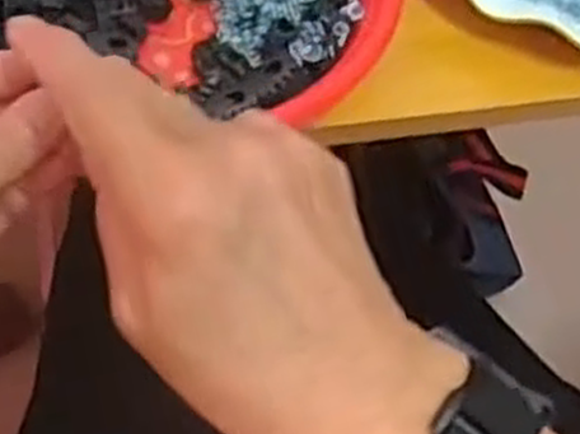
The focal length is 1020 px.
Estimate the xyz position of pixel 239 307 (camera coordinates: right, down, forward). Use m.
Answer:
(-0.013, 0.024, 0.270)

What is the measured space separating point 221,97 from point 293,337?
0.17 metres

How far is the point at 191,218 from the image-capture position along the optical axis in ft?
0.88

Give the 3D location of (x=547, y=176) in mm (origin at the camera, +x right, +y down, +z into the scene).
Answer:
(316, -52, 1326)

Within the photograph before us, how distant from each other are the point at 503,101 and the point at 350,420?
234mm

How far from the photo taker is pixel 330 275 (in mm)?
278

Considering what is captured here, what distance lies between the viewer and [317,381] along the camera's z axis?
275 mm

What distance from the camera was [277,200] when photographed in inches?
10.82

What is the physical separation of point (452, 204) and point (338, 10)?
410mm

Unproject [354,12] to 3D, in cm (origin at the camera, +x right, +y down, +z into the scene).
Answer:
(2.8, -9.1, 45.6)

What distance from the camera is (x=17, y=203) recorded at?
13.69 inches

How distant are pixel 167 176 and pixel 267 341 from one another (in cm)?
5.1

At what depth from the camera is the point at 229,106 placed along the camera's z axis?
415mm

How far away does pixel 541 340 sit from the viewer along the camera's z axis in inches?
52.91

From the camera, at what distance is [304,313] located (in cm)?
27.3

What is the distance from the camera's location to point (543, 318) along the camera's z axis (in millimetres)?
1340
